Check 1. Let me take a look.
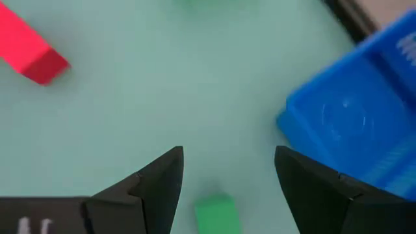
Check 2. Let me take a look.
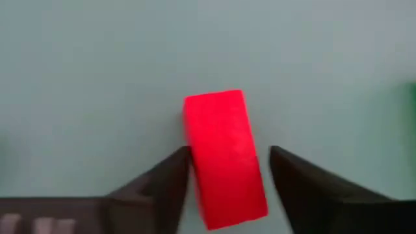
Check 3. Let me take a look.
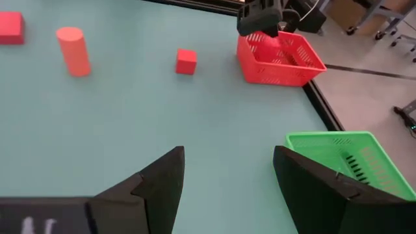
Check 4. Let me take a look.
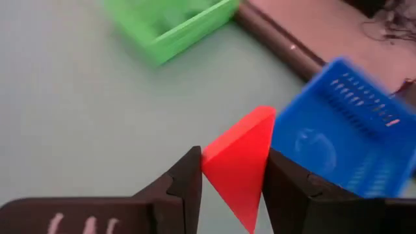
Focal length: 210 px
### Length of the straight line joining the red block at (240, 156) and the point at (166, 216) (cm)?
4.2

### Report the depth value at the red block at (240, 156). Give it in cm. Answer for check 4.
8.2

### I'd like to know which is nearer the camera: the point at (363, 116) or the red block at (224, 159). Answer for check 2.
red block at (224, 159)

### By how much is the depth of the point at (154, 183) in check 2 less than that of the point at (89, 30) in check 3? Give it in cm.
28.6

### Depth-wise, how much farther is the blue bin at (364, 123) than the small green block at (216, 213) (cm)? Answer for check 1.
5.7

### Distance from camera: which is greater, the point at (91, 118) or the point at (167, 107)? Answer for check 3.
point at (167, 107)

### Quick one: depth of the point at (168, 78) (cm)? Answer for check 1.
18.1

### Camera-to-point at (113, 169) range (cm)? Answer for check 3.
23.2

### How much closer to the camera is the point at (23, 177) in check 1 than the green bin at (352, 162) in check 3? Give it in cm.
16.5

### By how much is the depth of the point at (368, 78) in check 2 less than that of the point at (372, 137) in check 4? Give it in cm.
8.2

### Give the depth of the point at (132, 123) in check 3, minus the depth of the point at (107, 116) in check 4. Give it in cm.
6.8

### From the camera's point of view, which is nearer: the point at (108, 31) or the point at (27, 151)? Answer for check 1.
point at (27, 151)

